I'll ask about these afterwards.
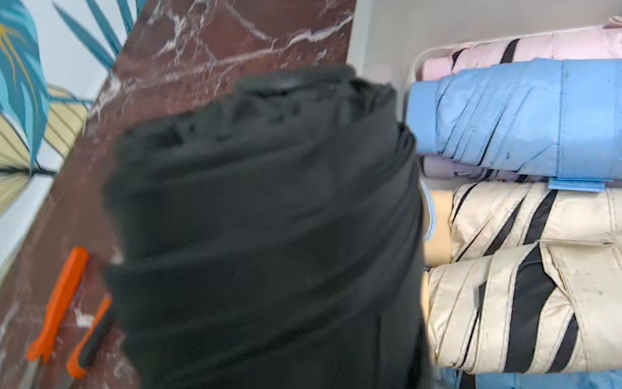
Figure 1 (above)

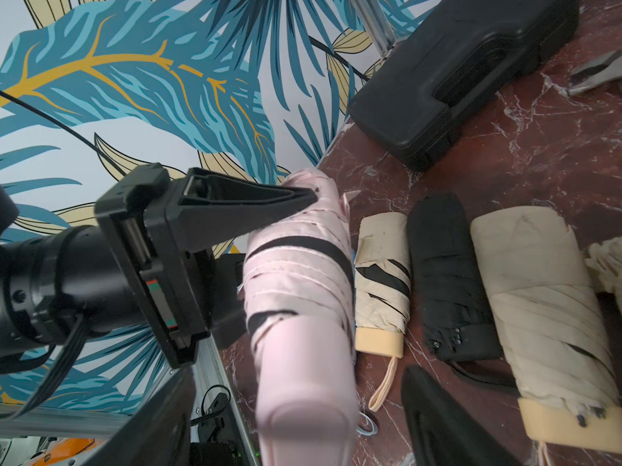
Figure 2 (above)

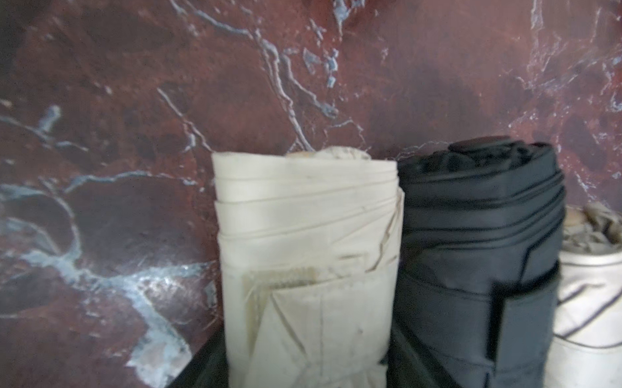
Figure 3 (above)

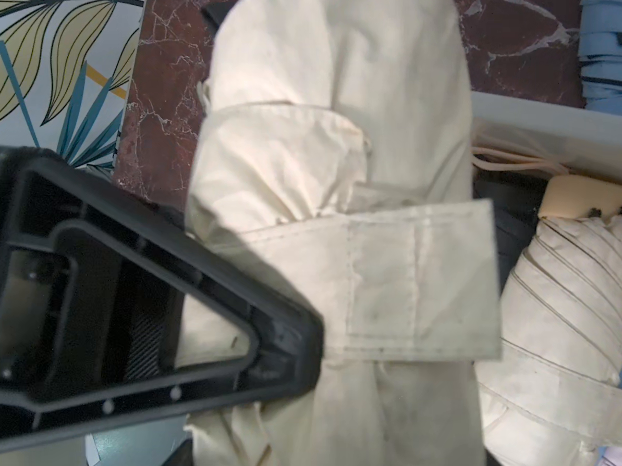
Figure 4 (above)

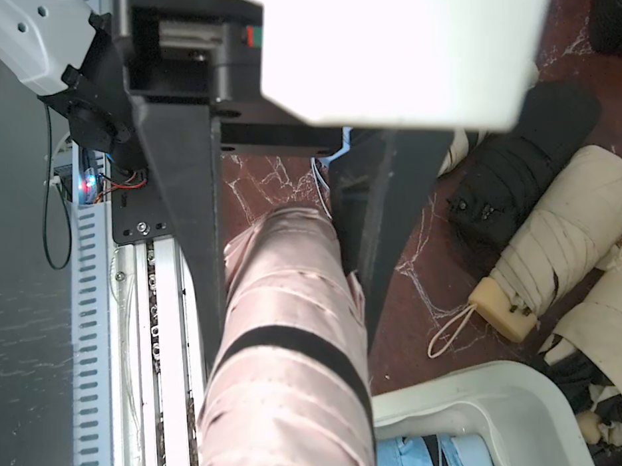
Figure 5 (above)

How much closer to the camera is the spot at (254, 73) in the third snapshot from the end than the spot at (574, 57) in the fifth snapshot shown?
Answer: 0.393 m
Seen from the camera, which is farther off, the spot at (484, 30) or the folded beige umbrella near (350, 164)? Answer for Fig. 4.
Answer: The spot at (484, 30)
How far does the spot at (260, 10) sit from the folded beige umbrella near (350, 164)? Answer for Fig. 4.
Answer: 0.042 m
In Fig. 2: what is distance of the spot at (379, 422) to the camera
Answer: 0.277 m
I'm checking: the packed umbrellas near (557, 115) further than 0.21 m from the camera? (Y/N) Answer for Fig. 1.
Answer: Y
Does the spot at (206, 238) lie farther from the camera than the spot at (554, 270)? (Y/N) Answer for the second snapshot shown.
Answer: N
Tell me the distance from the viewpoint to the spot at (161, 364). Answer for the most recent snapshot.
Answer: 0.417 m
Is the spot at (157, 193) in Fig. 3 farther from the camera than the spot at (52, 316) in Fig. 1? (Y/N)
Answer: N
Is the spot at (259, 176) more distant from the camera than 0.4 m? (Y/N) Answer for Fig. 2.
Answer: Y
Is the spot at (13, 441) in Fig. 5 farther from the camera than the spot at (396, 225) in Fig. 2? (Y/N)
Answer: Y
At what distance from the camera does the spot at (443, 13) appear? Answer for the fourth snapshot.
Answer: 0.085 m
